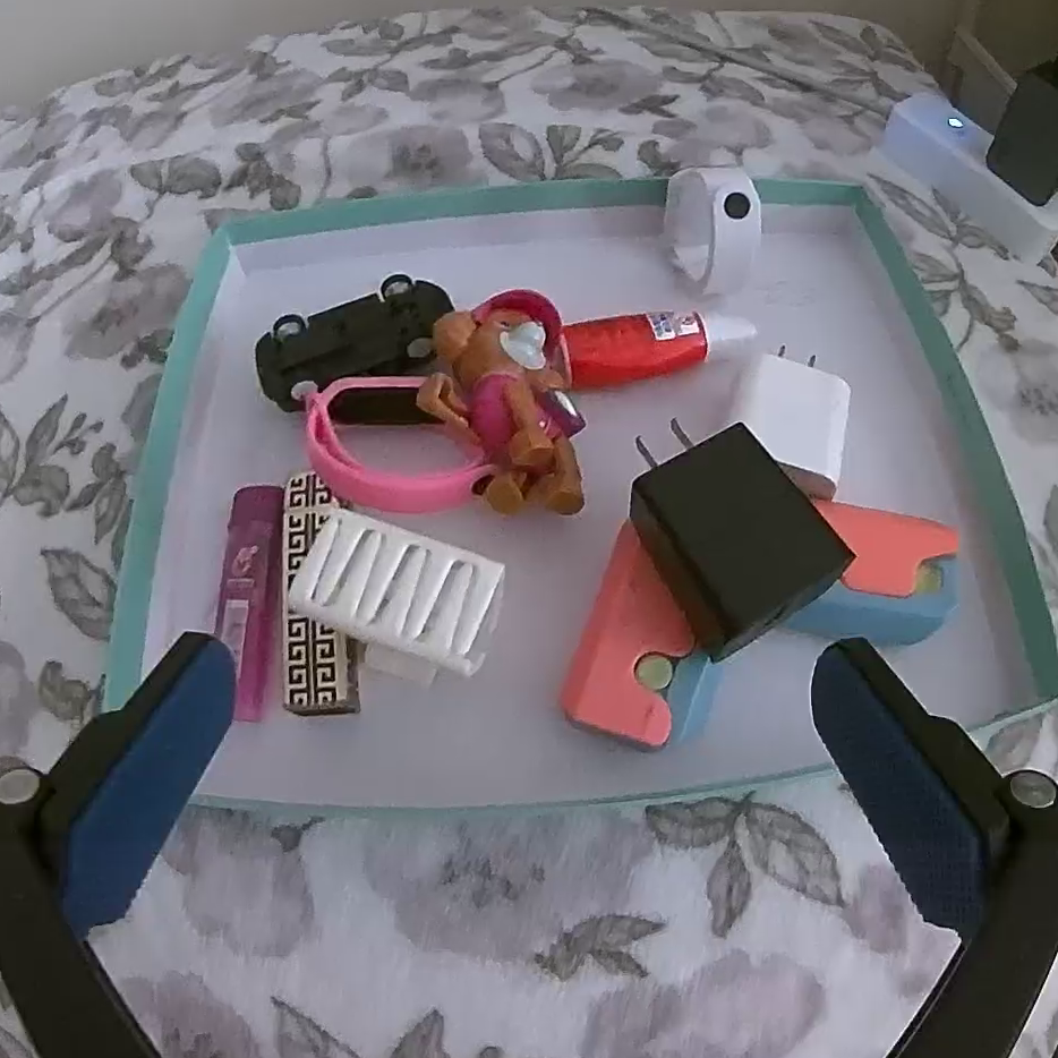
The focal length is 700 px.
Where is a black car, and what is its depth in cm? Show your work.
Pixel: (376, 334)
Edges: (257, 372), (452, 308)
Size in the image = sqrt((452 - 257)^2 + (372 - 308)^2) = 205 px
Real size: about 7.4 cm
Depth = focal length * real size / size in the image = 700 * 7.4 / 205 = 25.3 cm
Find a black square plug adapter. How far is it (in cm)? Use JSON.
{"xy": [734, 538], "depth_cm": 16.7}
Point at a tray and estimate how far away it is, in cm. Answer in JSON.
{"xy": [835, 288], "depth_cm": 27.4}
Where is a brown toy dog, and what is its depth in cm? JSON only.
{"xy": [502, 344], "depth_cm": 21.9}
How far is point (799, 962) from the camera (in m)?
0.147
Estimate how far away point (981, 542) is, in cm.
20.4
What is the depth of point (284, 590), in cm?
20.1
